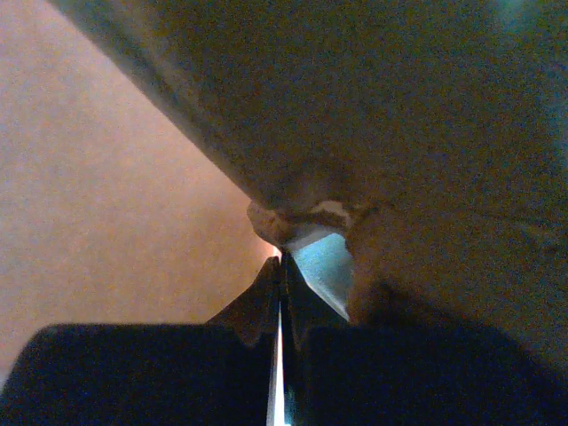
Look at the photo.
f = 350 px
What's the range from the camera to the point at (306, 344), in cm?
Somewhere near 4 cm.
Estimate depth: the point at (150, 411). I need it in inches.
Somewhere near 1 in.
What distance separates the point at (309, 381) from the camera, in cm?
That's 3 cm.
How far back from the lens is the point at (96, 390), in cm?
Roughly 3 cm from the viewpoint.
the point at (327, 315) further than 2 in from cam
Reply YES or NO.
YES
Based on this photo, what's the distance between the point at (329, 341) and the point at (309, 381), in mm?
Roughly 4 mm.
